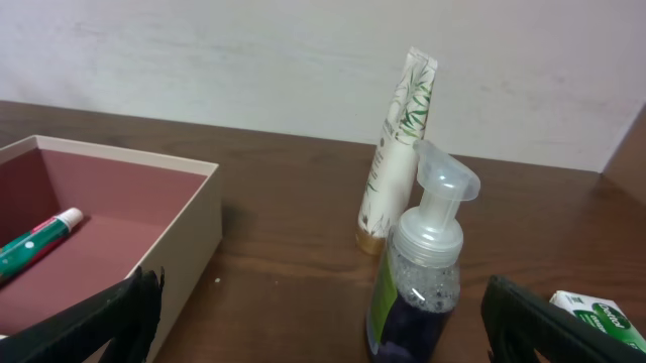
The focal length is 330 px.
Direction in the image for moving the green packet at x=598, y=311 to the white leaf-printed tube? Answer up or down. Up.
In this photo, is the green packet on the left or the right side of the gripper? Right.
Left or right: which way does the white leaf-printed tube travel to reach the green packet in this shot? Right.
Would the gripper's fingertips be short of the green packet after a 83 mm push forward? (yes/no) Yes.
